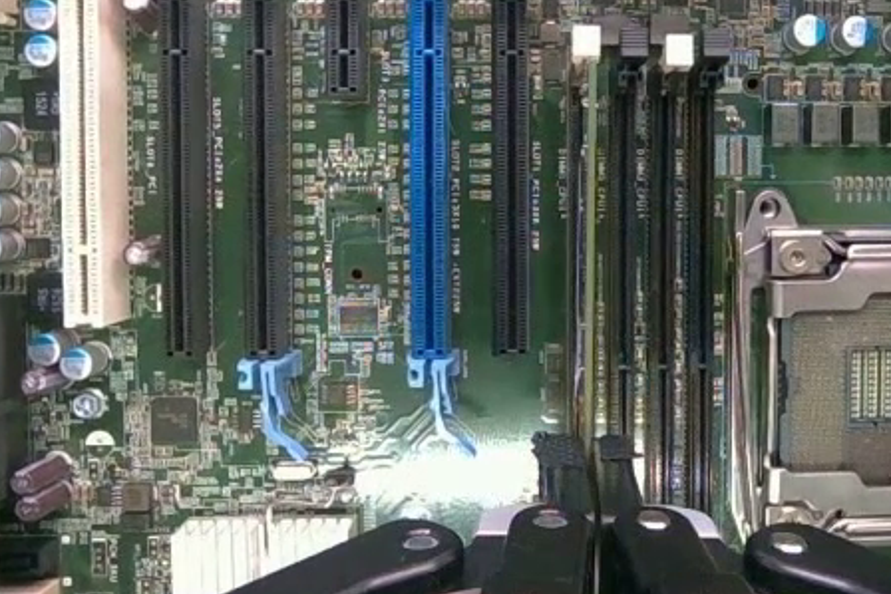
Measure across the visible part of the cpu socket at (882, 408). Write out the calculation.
True size ≈ 8.3 cm
Endpoints: (882, 227), (882, 543)
Apparent size = 543 - 227 = 316 px
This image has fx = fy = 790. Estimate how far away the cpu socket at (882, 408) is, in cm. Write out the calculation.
Distance = focal length · true size / apparent size = 790 · 8.3 / 316 = 20.8 cm
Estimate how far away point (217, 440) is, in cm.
20.1
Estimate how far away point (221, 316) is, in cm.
20.0
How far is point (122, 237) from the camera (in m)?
0.194
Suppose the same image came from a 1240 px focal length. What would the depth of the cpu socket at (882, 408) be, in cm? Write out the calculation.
Distance = focal length · true size / apparent size = 1240 · 8.3 / 316 = 32.6 cm
